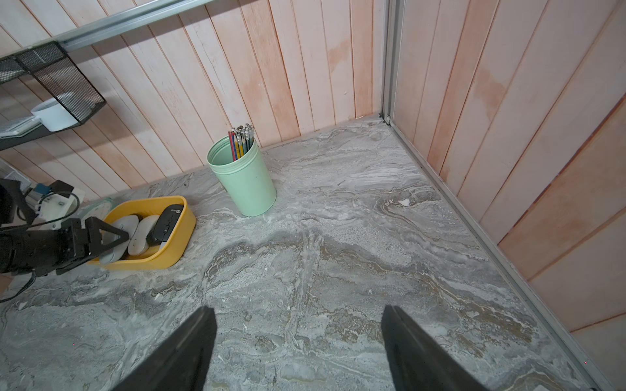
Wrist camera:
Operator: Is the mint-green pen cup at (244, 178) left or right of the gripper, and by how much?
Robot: 4.8 inches to the left.
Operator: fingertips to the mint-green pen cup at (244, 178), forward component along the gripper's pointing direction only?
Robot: 14.4 inches.
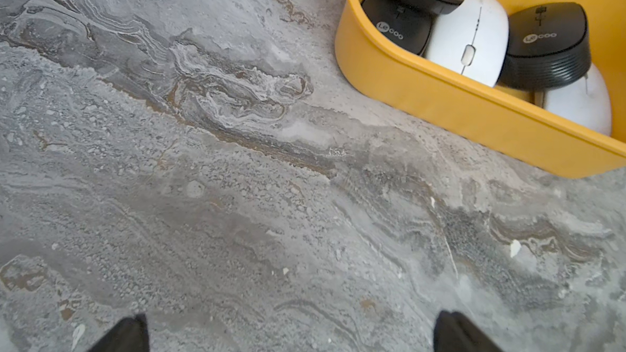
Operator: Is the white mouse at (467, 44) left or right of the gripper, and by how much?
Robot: 5.1 inches to the right.
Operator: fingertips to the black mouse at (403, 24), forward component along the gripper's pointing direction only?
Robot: 7.8 inches.
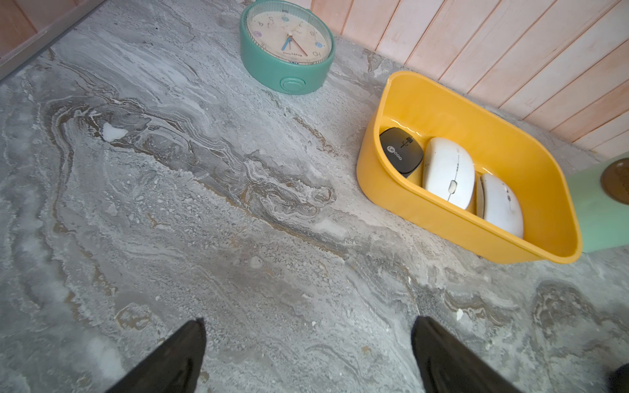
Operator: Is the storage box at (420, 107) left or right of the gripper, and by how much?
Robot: 5.7 inches to the right.
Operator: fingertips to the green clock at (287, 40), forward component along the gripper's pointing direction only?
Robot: 10.7 inches.
